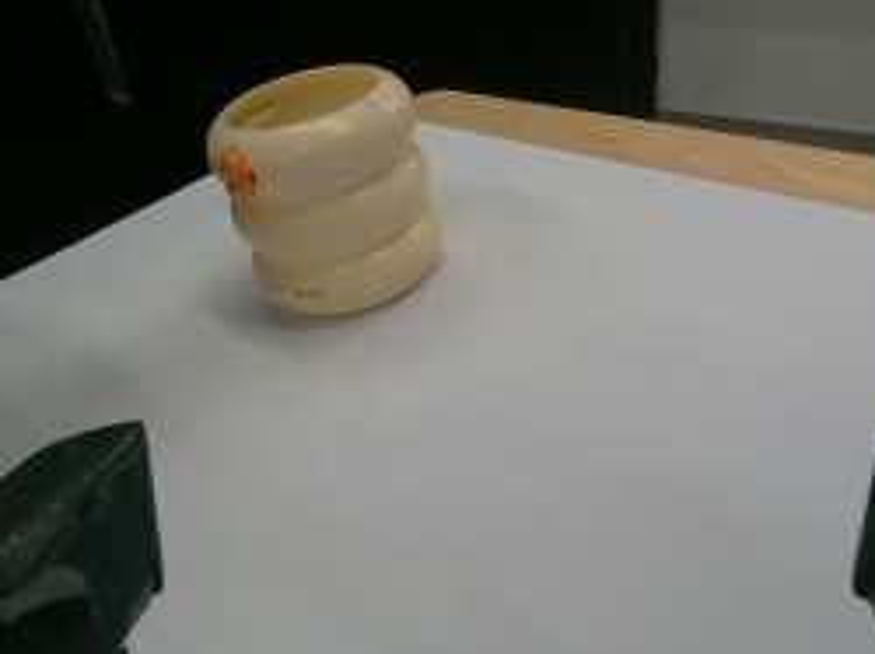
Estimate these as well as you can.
Edge to edge, how wide is the cream ringed pot located at x=313, y=152? Answer: Around 9.4 cm.
